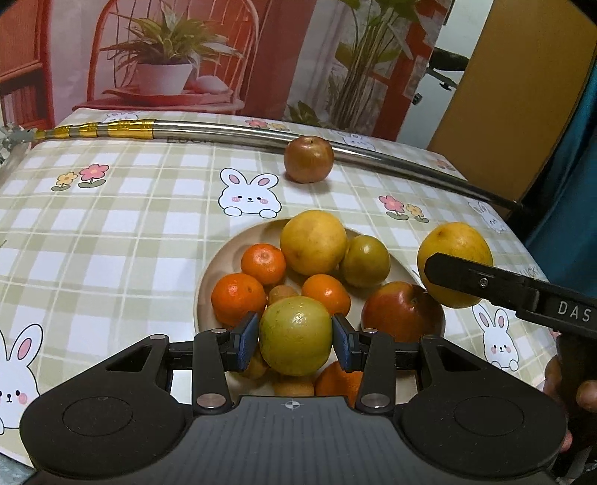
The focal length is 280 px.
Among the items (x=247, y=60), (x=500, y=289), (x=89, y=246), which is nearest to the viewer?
(x=500, y=289)

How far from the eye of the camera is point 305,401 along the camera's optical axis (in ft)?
0.200

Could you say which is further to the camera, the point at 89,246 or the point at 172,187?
the point at 172,187

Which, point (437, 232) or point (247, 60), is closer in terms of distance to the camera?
point (437, 232)

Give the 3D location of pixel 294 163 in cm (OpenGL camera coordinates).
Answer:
(0.1, 10.8, -33.0)

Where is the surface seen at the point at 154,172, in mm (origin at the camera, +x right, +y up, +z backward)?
(-171, 97, -303)

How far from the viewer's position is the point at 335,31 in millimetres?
535

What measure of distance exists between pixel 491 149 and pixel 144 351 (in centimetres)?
81.2

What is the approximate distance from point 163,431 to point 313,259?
0.178 meters

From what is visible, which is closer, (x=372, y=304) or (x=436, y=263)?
(x=436, y=263)

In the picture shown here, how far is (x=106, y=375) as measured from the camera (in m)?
0.061

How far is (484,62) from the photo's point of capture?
467mm

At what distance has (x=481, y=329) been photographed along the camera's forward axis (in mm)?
261

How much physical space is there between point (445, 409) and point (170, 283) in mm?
211

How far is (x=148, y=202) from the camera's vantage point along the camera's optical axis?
266 millimetres

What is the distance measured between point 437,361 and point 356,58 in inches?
30.45

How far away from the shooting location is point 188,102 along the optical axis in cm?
59.5

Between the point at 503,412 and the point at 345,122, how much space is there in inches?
32.54

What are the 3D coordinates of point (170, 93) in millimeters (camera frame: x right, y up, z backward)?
(-306, 393, -561)

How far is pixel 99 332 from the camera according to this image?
0.540ft

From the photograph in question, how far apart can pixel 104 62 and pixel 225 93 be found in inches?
13.27

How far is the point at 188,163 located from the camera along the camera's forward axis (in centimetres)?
33.1

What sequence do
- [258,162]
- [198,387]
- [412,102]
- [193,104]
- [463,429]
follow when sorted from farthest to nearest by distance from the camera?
[412,102]
[193,104]
[258,162]
[198,387]
[463,429]
